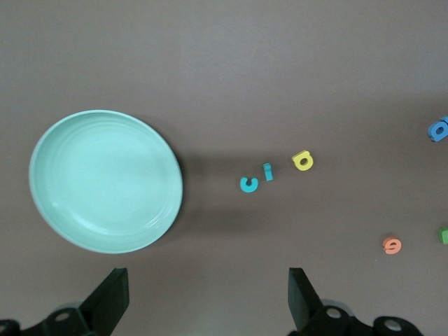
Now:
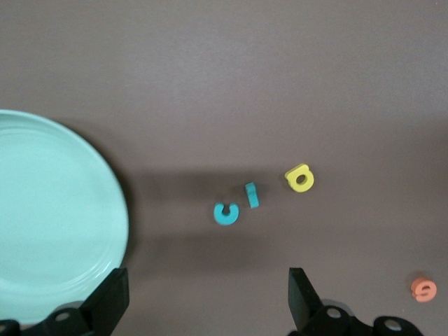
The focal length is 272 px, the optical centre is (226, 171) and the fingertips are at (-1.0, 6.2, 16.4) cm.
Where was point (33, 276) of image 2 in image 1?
[113, 224]
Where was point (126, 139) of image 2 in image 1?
[181, 129]
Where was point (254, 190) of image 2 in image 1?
[269, 168]
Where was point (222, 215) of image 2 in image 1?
[246, 185]
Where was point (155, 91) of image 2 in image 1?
[201, 92]
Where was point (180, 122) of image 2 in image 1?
[218, 115]
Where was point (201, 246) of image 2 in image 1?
[230, 207]
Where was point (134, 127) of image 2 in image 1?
[187, 120]
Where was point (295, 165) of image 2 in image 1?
[300, 151]
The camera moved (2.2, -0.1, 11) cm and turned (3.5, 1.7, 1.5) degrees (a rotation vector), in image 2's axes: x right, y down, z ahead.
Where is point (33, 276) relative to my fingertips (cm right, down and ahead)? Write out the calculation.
Match in image 1: (113, 224)
Lens distortion: small
Without the rotation = (113, 224) rotated by (-3.5, -1.7, -1.5) degrees = (103, 245)
Disparity in x = 103 - 33 = 70 px
Pixels from centre = 103 - 226 = -123 px
Depth = (focal length * move right - pixels from centre * move ahead) / disparity = (272 * 2.2 - (-123) * 11) / 70 = (598.4 - (-1353)) / 70 = 1951.4 / 70 = 27.9 cm
Right of the camera: about -20.0 cm
Down from the camera: about 11.0 cm
Offset = (right, down, depth) - fingertips = (-20.0, 11.0, 27.9) - (-1.0, 6.2, 16.4) = (-19.0, 4.8, 11.5) cm
Between the fingers? no
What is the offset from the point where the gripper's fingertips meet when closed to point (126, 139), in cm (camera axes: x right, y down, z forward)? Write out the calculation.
Match in image 1: (181, 129)
Lens distortion: small
Without the rotation = (181, 129) rotated by (-3.5, -1.7, -1.5) degrees = (172, 147)
Disparity in x = 172 - 126 = 46 px
Pixels from centre = 172 - 226 = -54 px
Depth = (focal length * move right - pixels from centre * move ahead) / disparity = (272 * 2.2 - (-54) * 11) / 46 = (598.4 - (-594)) / 46 = 1192.4 / 46 = 25.9 cm
Right of the camera = (x - centre x) * depth / focal length = (126 - 226) * 25.9 / 272 = -9.5 cm
Down from the camera = (y - centre y) * depth / focal length = (139 - 171) * 25.9 / 272 = -3.0 cm
Offset = (right, down, depth) - fingertips = (-9.5, -3.0, 25.9) - (-1.0, 6.2, 16.4) = (-8.5, -9.2, 9.5) cm
Between the fingers? no
